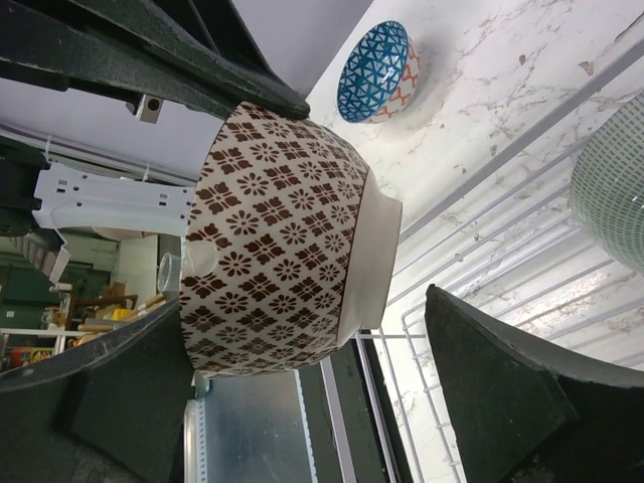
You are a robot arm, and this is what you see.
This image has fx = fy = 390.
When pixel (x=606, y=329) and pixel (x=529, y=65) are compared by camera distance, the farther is pixel (x=529, y=65).
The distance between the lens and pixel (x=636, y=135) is 16.8 centimeters.
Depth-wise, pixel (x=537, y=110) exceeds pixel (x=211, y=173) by 21.9 centimeters.
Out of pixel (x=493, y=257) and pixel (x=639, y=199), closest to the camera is pixel (x=639, y=199).
